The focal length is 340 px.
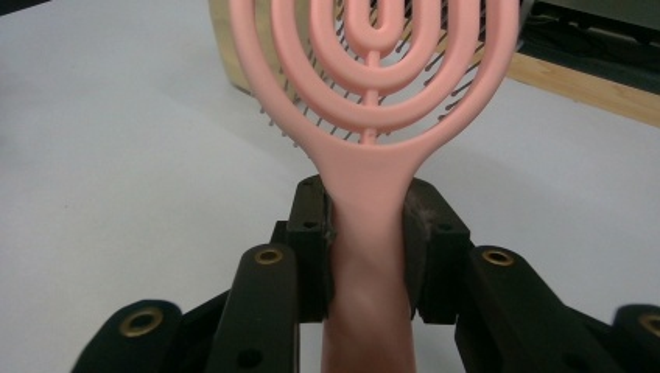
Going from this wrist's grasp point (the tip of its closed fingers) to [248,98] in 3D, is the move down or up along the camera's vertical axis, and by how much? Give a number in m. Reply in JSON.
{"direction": "up", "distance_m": 0.086}

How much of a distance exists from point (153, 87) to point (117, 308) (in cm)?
21.3

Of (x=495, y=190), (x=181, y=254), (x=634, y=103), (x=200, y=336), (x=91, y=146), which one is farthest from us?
(x=634, y=103)

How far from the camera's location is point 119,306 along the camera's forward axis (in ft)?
0.613

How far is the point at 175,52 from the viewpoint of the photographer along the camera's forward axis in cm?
35.8

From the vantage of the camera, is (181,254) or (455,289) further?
(181,254)

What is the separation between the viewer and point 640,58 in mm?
1506

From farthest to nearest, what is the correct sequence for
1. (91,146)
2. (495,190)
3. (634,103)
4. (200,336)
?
1. (634,103)
2. (91,146)
3. (495,190)
4. (200,336)

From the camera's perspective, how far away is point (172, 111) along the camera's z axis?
29.5 centimetres

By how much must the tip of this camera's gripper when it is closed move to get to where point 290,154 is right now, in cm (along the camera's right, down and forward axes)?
(-3.9, -3.1, 15.1)

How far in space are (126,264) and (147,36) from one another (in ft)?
0.960

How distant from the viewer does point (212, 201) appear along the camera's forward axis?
234 millimetres

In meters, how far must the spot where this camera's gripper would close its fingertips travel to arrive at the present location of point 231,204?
0.142

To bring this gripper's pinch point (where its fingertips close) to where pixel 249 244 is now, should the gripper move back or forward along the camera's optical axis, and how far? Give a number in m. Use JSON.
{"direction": "forward", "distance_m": 0.100}

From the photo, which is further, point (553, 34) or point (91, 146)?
point (553, 34)

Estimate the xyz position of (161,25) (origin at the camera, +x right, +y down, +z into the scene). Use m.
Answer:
(-0.199, -0.189, 0.396)

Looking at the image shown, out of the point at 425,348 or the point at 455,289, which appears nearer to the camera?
the point at 455,289

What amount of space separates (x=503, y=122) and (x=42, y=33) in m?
0.498

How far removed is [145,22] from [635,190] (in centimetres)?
50.9

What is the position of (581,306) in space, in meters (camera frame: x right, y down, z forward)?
(0.142, 0.068, 0.189)

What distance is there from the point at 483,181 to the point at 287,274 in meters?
0.220

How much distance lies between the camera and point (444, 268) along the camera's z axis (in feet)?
0.241

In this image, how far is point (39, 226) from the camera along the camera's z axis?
0.721 feet

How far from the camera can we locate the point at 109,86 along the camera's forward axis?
319mm

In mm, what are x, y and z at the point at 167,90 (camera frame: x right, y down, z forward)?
(-151, -89, 314)

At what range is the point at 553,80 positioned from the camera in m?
0.368
